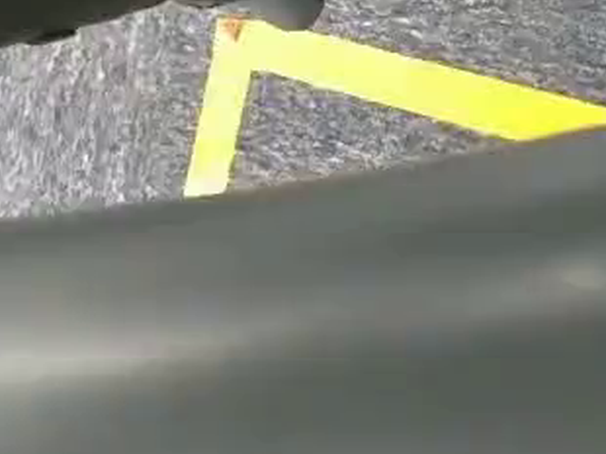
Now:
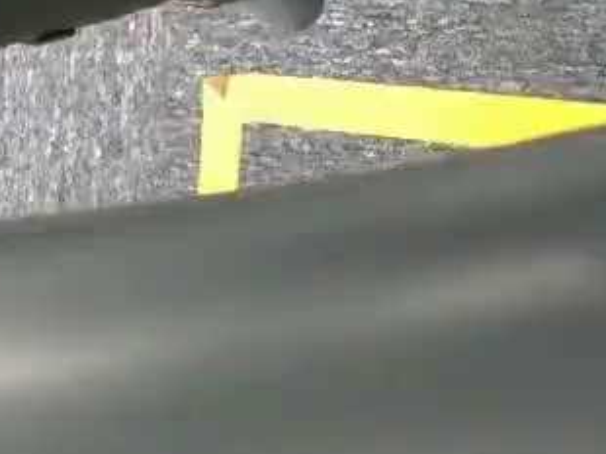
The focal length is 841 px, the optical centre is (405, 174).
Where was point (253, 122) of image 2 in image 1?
[262, 71]
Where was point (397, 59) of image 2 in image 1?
[417, 31]
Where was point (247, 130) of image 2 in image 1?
[255, 78]
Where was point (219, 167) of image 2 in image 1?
[221, 112]
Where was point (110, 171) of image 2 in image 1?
[111, 96]
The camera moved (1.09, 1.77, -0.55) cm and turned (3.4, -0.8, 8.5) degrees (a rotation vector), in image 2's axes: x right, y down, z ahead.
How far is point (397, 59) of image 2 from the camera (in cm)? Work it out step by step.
In image 1: (417, 31)
Lens distortion: small
Corrected for the turn = (417, 31) rotated by (-3.4, 0.8, -8.5) degrees = (411, 81)
Shift in y = 81 - 59 = 22 px
Pixels from centre = 81 - 174 = -93 px
Depth = (focal length × move down - pixels from centre × move ahead) / shift = (841 × 1.77 - (-93) × (-0.55)) / 22 = (1488.57 - 51.15) / 22 = 1437.42 / 22 = 65.3 cm
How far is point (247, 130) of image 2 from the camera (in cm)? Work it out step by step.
In image 1: (255, 78)
Lens distortion: small
Corrected for the turn = (255, 78) rotated by (-3.4, 0.8, -8.5) degrees = (259, 150)
Shift in y = 150 - 130 = 20 px
Pixels from centre = 150 - 174 = -24 px
Depth = (focal length × move down - pixels from centre × move ahead) / shift = (841 × 1.77 - (-24) × (-0.55)) / 20 = (1488.57 - 13.2) / 20 = 1475.37 / 20 = 73.8 cm
